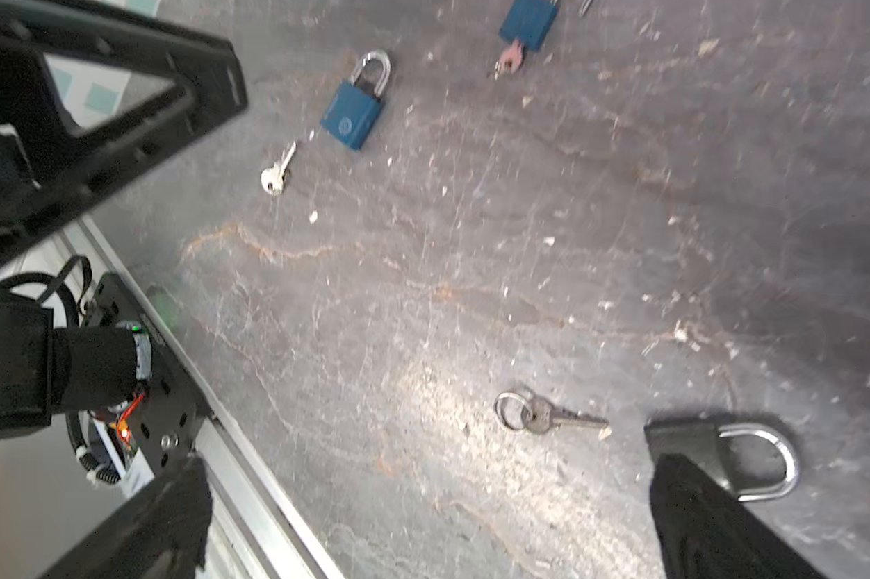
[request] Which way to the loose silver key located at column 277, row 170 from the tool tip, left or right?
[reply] Left
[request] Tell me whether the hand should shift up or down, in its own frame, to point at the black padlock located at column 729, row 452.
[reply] Down
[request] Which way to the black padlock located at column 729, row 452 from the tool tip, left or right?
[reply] Right
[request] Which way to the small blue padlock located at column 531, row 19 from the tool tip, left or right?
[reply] Right
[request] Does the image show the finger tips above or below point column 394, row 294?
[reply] Below
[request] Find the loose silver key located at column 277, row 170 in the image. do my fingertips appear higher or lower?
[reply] Lower
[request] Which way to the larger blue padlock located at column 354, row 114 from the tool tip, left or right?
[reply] Left
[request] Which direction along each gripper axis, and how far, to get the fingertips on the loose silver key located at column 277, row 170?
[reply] 0.114 m left, then 0.038 m down, then 0.276 m forward
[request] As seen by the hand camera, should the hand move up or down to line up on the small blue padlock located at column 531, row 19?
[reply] Up
